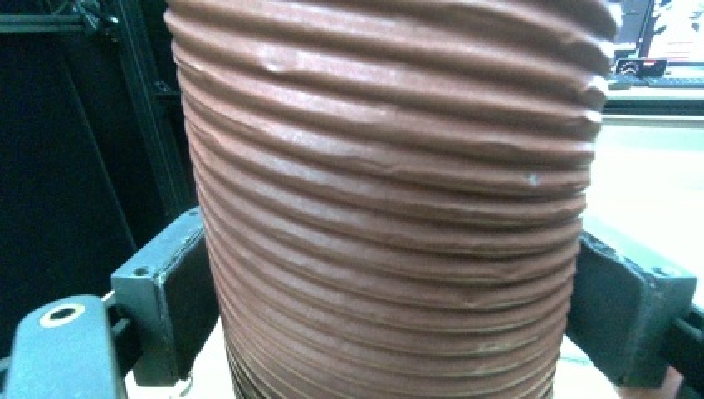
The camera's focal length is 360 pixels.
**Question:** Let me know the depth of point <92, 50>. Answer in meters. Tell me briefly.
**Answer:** 1.038 meters or so.

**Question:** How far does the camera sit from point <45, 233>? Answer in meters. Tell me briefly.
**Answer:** About 0.995 meters.

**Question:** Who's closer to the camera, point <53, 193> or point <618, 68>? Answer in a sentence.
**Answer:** Pretty sure it's point <53, 193>.

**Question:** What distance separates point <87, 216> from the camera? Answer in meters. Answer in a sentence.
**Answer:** I'd estimate 1.110 meters.

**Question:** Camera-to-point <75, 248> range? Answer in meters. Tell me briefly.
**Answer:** 1.078 meters.

